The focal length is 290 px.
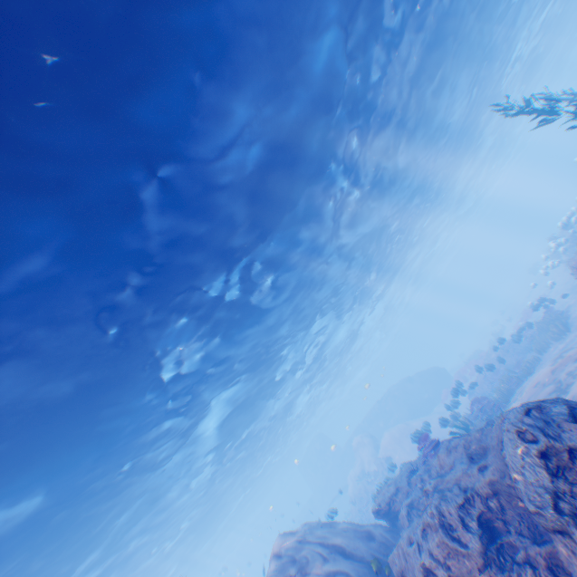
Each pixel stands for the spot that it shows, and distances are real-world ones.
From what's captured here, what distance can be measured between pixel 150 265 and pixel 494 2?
74.0 ft

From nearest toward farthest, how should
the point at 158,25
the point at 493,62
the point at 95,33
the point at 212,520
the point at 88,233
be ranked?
the point at 95,33
the point at 158,25
the point at 88,233
the point at 493,62
the point at 212,520

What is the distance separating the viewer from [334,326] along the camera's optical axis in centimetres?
2744

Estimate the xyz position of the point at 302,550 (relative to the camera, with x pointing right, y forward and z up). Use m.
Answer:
(0.45, 8.84, -7.99)

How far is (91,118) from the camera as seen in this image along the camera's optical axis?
5817mm

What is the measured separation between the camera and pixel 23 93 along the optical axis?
16.3 ft

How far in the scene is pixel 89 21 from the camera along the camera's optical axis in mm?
5073

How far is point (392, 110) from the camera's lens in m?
14.1

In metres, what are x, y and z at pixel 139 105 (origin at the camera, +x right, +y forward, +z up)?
(-3.23, 6.31, 3.98)

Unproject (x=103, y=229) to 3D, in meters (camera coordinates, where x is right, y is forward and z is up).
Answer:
(-4.55, 7.15, 1.45)

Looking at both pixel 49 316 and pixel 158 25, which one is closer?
pixel 158 25

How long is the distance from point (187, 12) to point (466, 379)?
109ft

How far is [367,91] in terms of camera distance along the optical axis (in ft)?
38.9

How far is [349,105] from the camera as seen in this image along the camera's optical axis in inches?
453

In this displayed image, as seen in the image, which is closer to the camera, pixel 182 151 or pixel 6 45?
pixel 6 45

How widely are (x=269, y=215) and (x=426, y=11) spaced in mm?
10587

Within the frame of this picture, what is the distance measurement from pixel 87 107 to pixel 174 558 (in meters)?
40.8

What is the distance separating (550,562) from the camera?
465 centimetres

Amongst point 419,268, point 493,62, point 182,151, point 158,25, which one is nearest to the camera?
point 158,25

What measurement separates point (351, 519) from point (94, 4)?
34907 millimetres

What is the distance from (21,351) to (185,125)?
23.0ft

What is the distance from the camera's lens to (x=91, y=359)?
353 inches

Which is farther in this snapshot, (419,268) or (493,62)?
(419,268)
